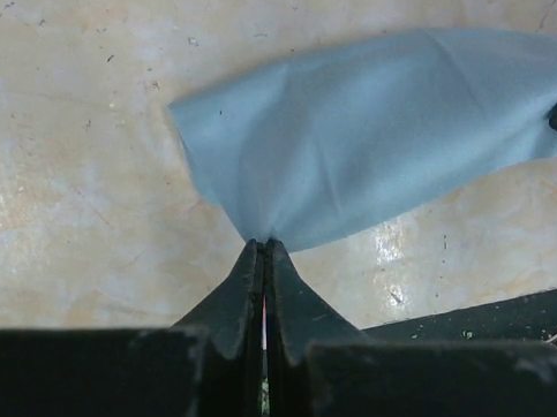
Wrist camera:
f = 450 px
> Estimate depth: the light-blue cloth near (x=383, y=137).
5.5 inches.
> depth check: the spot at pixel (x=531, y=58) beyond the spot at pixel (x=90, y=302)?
Nope.
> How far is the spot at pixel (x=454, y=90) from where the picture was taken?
5.4 inches.
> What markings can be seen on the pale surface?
Small dark specks and scratches
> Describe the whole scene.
A dark gripper reaches in from the bottom of the view, with its tips at the edge of a light-blue cloth. The cloth lies across a worn, cream-coloured surface and extends to the right side of the picture. A dark area shows beyond the surface at the lower right.
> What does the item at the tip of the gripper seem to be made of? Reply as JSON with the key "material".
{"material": "fabric"}
